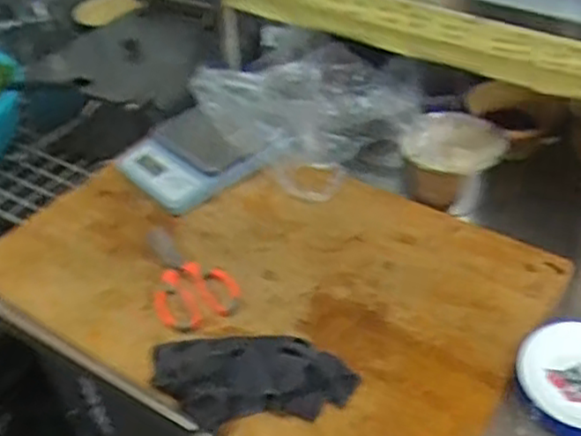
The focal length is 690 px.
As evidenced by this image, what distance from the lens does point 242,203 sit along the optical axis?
0.961m

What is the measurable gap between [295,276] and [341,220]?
4.46 inches

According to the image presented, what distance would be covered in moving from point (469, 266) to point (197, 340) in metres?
0.360

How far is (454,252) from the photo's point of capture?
912mm

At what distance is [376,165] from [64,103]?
0.572 m

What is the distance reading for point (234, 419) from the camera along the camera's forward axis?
0.747m

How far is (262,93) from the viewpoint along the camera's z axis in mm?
1016

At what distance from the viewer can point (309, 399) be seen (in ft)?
2.452

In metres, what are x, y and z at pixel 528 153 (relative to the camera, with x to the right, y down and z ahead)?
(0.361, -0.098, 1.043)

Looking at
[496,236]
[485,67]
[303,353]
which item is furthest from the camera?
[496,236]

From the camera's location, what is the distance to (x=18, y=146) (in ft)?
4.384

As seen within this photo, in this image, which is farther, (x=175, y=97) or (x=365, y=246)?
(x=175, y=97)

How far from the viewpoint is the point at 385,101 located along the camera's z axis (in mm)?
954

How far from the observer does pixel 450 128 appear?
1.053 meters

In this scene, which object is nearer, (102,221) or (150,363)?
(150,363)

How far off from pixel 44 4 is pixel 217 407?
0.886 m

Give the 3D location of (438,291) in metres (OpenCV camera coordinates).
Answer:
(0.185, 0.092, 0.861)

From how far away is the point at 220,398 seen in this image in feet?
2.473

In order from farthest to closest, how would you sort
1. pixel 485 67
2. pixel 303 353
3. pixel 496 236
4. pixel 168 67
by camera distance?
pixel 168 67, pixel 496 236, pixel 485 67, pixel 303 353

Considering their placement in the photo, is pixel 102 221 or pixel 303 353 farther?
pixel 102 221

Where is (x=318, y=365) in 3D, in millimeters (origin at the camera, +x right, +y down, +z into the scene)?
(31, 162, 762)

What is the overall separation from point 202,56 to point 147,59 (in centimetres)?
9.7

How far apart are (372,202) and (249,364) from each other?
0.331 m
